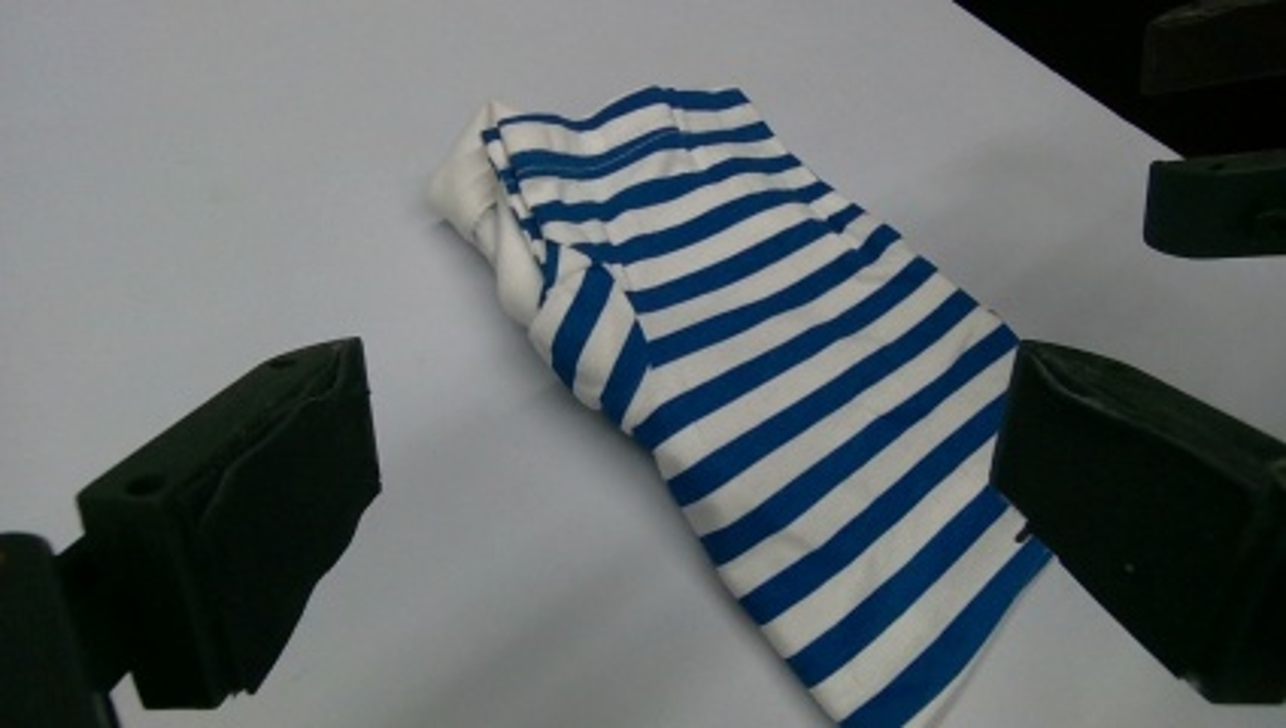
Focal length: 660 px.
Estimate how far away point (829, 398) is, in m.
0.209
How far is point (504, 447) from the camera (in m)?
0.195
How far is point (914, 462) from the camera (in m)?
0.206
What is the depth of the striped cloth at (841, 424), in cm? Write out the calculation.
Physical size ≈ 20.3 cm
Edge pixels: (595, 116), (996, 619)
Apparent size = √((996 - 595)² + (619 - 116)²) = 643 px
Distance from the camera = focal length · physical size / apparent size = 660 · 20.3 / 643 = 20.8 cm
